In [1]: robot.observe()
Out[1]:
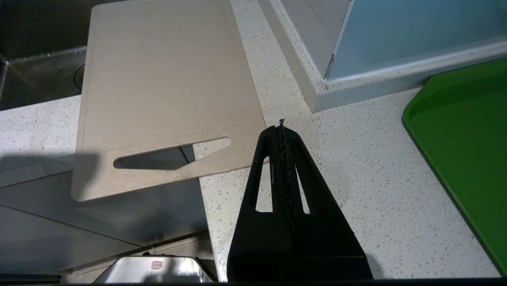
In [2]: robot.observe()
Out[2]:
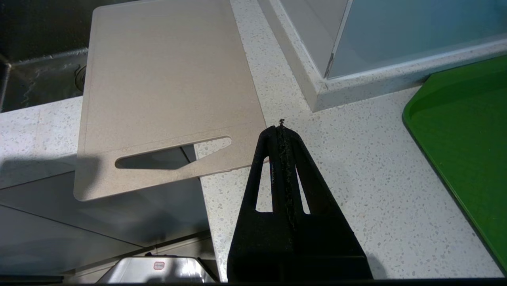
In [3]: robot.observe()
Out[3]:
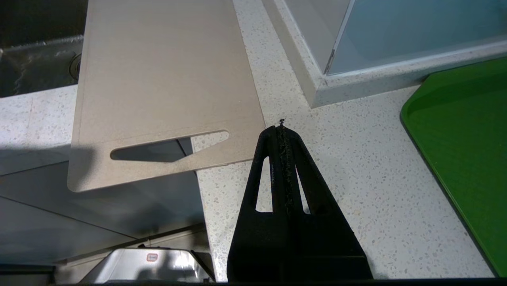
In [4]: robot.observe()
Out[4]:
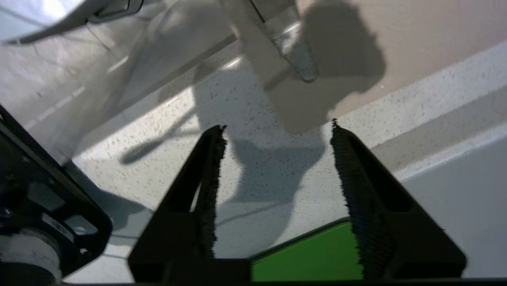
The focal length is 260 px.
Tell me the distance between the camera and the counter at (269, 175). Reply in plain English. Maybe 28.5 cm.
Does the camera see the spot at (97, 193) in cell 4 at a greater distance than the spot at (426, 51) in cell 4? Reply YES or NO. YES
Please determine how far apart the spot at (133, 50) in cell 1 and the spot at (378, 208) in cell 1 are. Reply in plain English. I'd say 41.4 cm.
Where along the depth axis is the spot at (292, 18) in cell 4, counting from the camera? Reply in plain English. Approximately 18.3 cm.
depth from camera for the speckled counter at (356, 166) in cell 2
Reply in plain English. 30.2 cm from the camera.
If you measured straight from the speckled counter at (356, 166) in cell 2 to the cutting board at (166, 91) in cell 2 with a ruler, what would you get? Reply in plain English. 27.4 cm
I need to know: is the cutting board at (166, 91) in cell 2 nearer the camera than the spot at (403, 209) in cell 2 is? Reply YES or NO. NO
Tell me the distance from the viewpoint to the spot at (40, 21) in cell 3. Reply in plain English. The spot at (40, 21) in cell 3 sits about 58.0 cm away.
